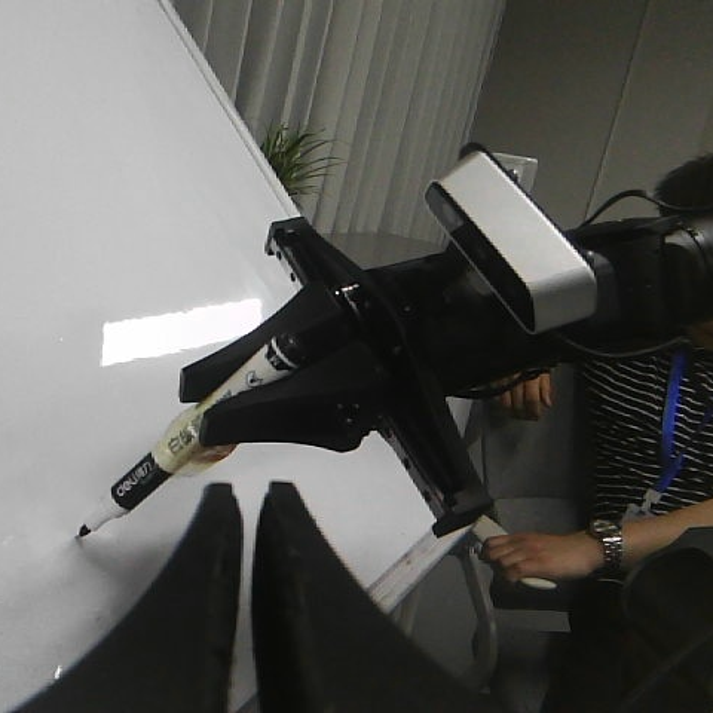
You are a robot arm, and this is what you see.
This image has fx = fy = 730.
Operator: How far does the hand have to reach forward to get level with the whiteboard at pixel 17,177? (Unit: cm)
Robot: 34.7
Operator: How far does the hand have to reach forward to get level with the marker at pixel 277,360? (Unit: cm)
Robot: 18.0
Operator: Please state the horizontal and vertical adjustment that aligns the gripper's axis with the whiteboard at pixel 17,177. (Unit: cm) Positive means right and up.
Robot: (-13.6, 0.2)
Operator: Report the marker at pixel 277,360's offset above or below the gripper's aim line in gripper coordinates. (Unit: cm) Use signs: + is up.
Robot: -4.7
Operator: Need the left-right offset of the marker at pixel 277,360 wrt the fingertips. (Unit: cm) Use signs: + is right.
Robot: 1.3
